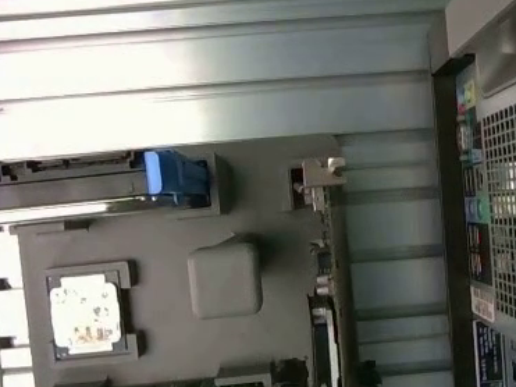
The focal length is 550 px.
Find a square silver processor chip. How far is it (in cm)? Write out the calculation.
Pixel: (85, 308)
Edge pixels: (82, 275), (88, 353)
Size in pixels = √((88 − 82)² + (353 − 275)²) = 78 px
True size ≈ 5.1 cm
Depth = focal length × true size / size in pixels = 550 × 5.1 / 78 = 36.0 cm
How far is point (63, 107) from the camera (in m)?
0.370
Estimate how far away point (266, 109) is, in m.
0.371
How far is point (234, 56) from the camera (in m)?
0.369
